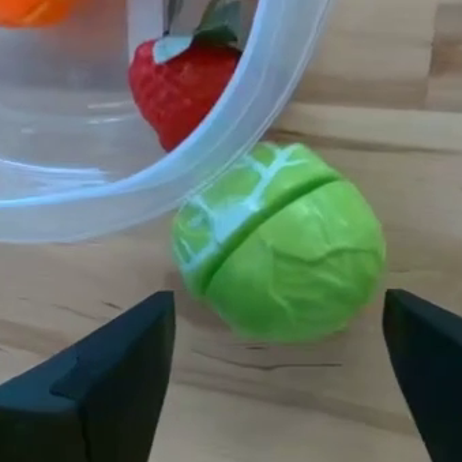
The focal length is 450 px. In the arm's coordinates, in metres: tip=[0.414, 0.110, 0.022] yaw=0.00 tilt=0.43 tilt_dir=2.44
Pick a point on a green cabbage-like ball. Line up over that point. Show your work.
Green cabbage-like ball: at (284, 259)
Going straight down, the gripper lands at: (286, 310)
Error right in the picture ≈ 0.000 m
Error up in the picture ≈ 0.014 m
Picture right, in the arm's axes = (cos(yaw), sin(yaw)) = (cos(0.00), sin(0.00)) = (1.000, 0.000)
Picture up, in the arm's axes = (-sin(yaw), cos(yaw)) = (0.000, 1.000)
Move = error right × picture right + error up × picture up = 0.000 × (1.000, 0.000) + 0.014 × (0.000, 1.000) = (0.000, 0.014) m
New position = tip + move = (0.414, 0.110) + (0.000, 0.014) = (0.414, 0.124) m
Distance to move = √(0.000² + 0.014²) = 0.014 m
Lined up already (within 0.02 m)? 0.014 < 0.02, so yes
